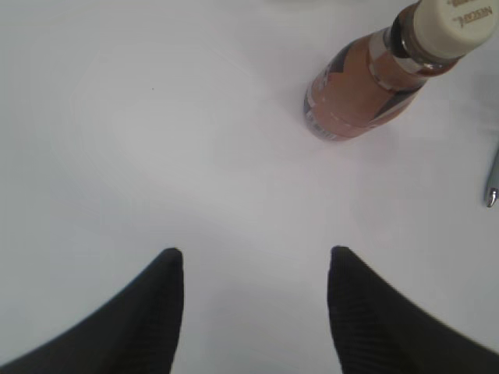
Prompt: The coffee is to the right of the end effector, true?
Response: Yes.

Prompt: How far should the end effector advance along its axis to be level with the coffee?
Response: 11.4 centimeters.

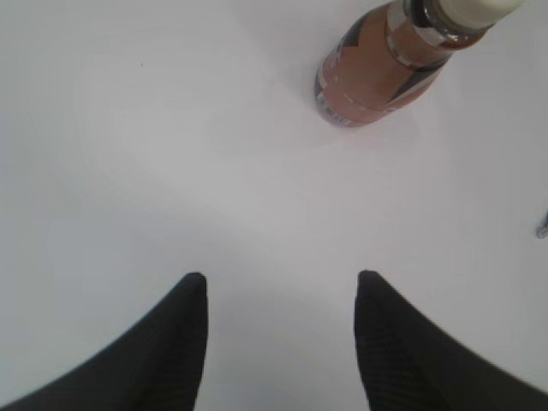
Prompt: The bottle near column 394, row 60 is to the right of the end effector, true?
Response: Yes.

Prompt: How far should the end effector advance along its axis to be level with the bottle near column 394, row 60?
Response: 11.5 centimeters.

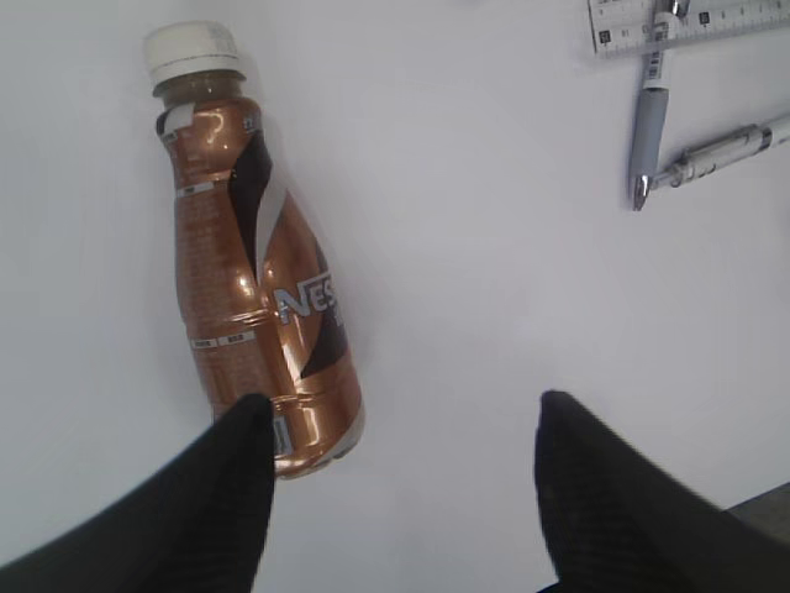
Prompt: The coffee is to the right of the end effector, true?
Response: No.

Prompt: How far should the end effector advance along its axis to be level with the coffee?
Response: 9.5 centimeters.

